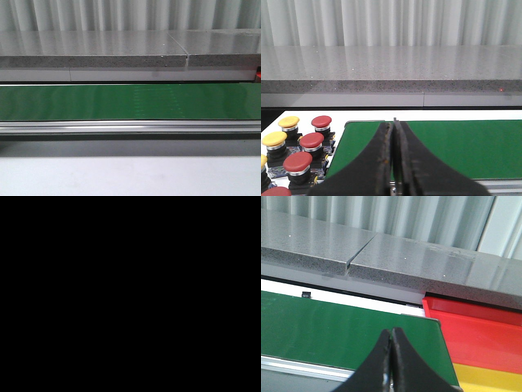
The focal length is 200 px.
camera to the spot at pixel (416, 46) distance pls
[inches] Just the number.
44.0
Report the point-to-point distance between the green conveyor belt near (457, 147) and the red buttons near (312, 140). [inches] Just the number.
9.3
How much extra distance from the camera does the spot at pixel (370, 99) have compared with the spot at pixel (282, 135), in inches? Just the number.
9.7
